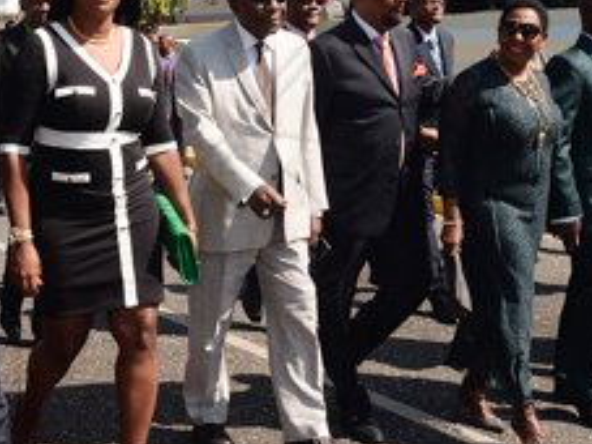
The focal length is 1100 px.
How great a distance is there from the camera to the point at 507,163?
4.76 metres

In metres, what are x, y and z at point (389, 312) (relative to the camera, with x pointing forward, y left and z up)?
(5.12, -0.41, -0.40)

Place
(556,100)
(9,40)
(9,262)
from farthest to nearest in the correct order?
1. (556,100)
2. (9,40)
3. (9,262)

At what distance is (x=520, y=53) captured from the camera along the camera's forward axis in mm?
4775

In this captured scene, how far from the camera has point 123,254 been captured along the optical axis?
3794 millimetres

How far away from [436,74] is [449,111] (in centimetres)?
228

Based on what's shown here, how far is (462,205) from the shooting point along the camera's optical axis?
490 cm

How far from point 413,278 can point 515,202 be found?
63cm

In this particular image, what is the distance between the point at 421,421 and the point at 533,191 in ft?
3.87

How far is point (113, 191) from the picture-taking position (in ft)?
12.4

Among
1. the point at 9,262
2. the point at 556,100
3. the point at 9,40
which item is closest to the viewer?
the point at 9,262

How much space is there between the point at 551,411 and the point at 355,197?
146cm

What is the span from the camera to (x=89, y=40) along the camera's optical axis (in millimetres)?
3762

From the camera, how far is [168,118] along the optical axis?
4.03 meters

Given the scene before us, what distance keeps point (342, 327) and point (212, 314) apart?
72 cm

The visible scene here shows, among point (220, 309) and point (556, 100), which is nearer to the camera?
point (220, 309)

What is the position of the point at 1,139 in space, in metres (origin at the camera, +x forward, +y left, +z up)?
(3.69, 1.01, 0.28)

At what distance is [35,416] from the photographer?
13.7ft

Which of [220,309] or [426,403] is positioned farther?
[426,403]

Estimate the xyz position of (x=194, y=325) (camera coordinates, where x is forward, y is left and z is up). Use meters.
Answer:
(4.54, 0.42, -0.42)

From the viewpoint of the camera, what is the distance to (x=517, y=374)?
4.79 m

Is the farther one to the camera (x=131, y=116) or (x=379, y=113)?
(x=379, y=113)

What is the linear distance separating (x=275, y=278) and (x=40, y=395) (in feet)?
3.40
